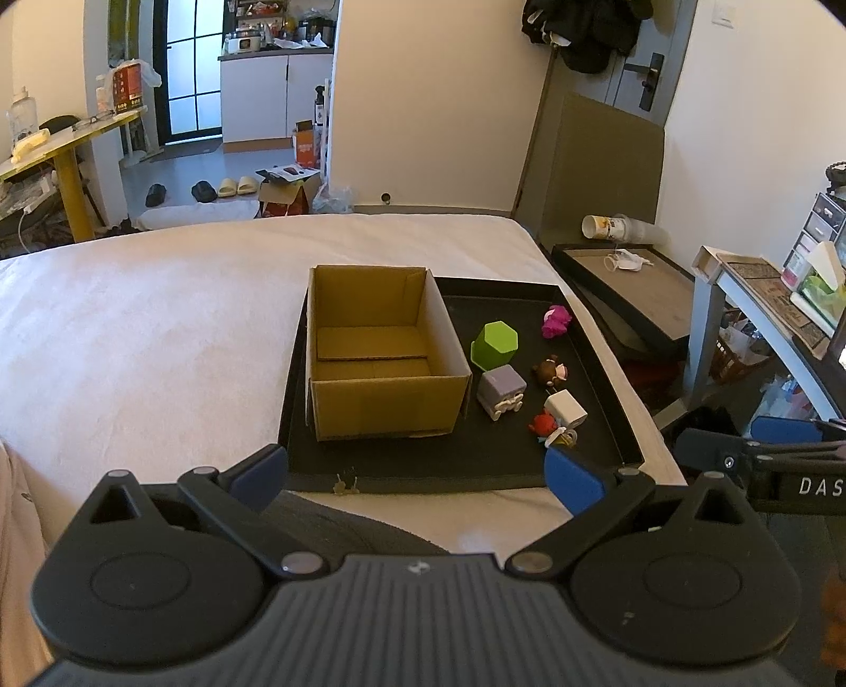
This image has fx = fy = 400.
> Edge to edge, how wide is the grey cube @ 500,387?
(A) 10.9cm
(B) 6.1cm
(B)
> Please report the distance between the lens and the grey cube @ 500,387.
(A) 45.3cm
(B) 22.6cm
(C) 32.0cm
(A)
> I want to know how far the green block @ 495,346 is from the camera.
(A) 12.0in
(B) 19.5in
(B)
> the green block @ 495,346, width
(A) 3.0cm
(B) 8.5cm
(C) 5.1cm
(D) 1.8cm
(C)
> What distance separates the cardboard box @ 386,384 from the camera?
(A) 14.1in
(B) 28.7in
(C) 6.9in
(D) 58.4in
(A)
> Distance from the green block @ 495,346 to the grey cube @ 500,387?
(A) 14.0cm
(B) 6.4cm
(B)
